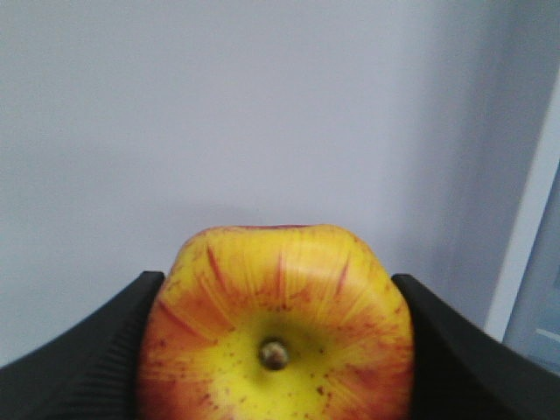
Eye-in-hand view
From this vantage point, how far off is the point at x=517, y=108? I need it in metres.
0.149 metres
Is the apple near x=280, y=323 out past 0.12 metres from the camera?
No
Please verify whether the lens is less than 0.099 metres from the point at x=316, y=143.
No
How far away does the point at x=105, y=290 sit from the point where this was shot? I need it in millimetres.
199 millimetres
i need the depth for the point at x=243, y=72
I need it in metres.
0.170 metres
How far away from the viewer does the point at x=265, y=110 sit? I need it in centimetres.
17.3 centimetres
